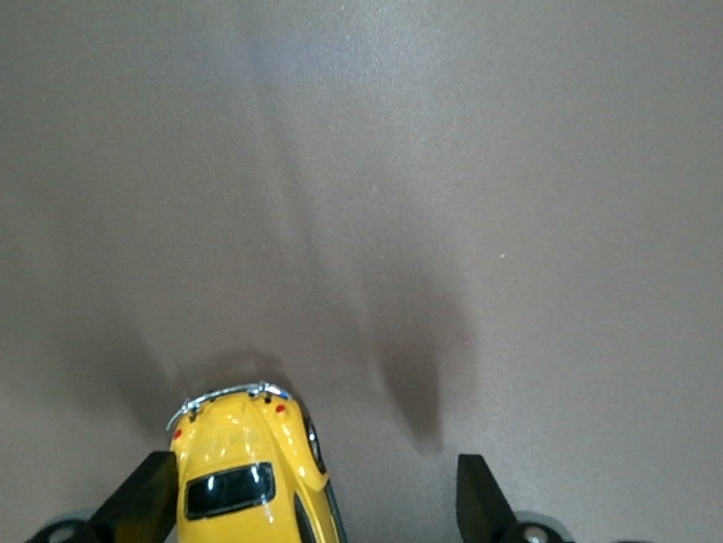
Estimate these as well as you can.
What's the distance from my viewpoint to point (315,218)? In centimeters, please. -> Approx. 15.8 cm.
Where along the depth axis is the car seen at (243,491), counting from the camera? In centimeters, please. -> Approx. 13.2 cm.
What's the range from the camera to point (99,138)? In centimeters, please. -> Approx. 15.4 cm.
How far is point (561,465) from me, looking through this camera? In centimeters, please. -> Approx. 16.7 cm.
